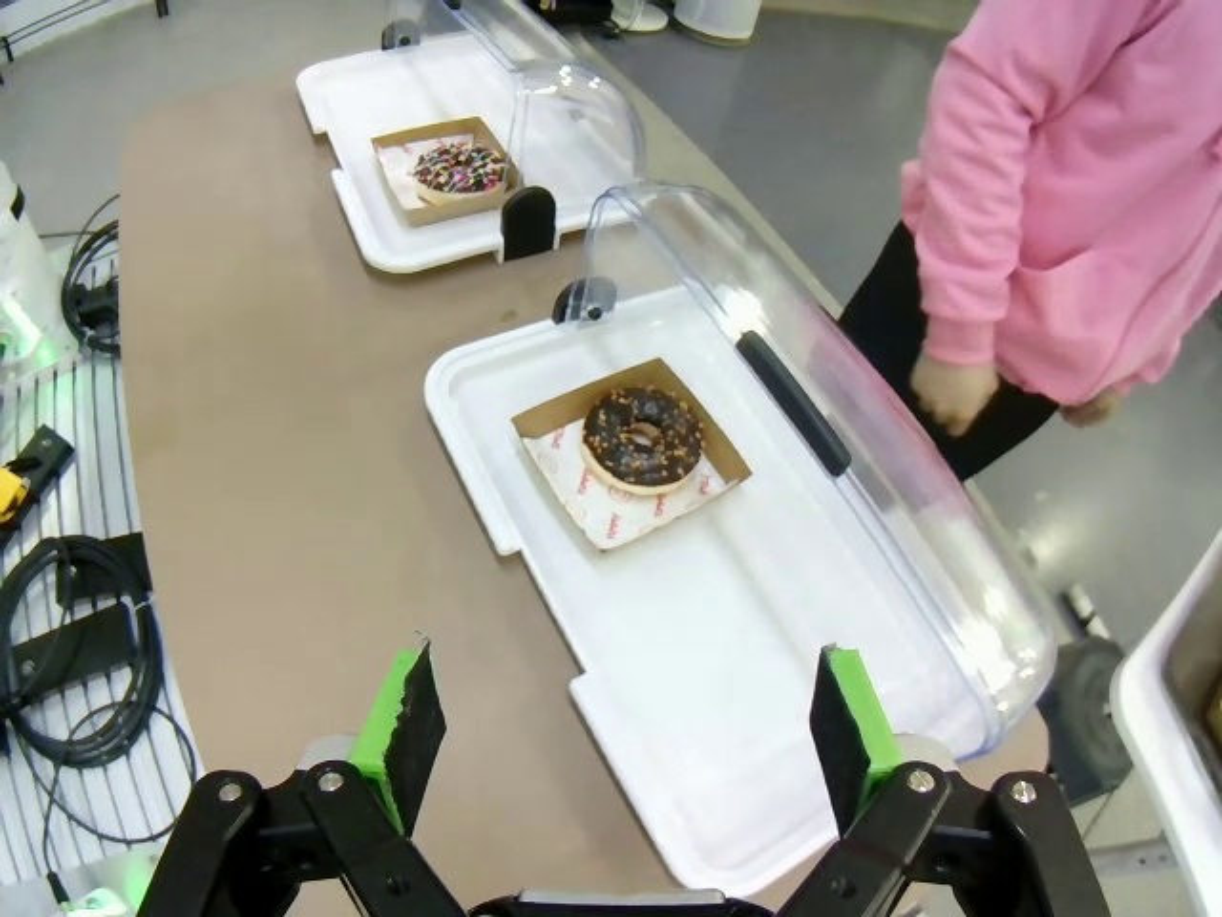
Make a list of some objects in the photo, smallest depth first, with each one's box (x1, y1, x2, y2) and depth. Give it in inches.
1. clear plastic dome lid: [558, 183, 1056, 743], 16.4 in
2. white plastic tray: [426, 288, 987, 894], 18.8 in
3. coiled black cable: [0, 535, 164, 768], 18.9 in
4. cardboard donut box: [512, 359, 752, 550], 20.1 in
5. chocolate frosted donut: [582, 388, 703, 495], 20.7 in
6. clear plastic dome lid: [384, 0, 645, 218], 22.1 in
7. chocolate frosted donut: [412, 141, 506, 203], 25.3 in
8. cardboard donut box: [372, 117, 521, 227], 26.1 in
9. coiled black cable: [61, 195, 120, 355], 27.9 in
10. white plastic tray: [296, 32, 619, 273], 29.2 in

